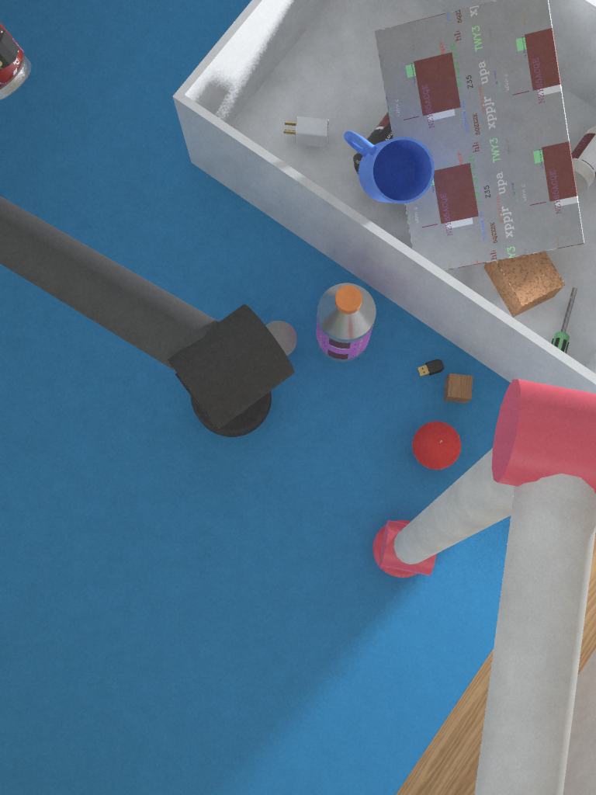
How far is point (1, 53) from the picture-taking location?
994mm

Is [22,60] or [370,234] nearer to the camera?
[370,234]

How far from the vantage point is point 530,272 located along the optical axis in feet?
3.565

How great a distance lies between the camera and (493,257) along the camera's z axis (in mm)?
1037

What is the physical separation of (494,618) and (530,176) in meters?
0.536

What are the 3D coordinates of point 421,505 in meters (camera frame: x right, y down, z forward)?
(0.155, 0.136, 1.086)

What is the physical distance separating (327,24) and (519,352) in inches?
22.06

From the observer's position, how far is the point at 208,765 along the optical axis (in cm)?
103.0

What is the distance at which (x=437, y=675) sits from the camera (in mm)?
1047

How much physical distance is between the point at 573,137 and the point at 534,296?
26.1 centimetres

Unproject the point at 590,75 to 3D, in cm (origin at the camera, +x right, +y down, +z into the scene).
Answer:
(38.7, -42.5, 113.4)

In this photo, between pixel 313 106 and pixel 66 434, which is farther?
pixel 313 106

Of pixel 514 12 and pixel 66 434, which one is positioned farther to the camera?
pixel 66 434

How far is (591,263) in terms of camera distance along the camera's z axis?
1142 mm

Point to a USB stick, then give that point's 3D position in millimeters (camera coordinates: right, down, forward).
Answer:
(431,368), at (173, -38, 1110)

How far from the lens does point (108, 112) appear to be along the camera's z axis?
1.192 meters

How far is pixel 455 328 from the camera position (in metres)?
1.070

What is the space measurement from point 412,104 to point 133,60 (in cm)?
42.8
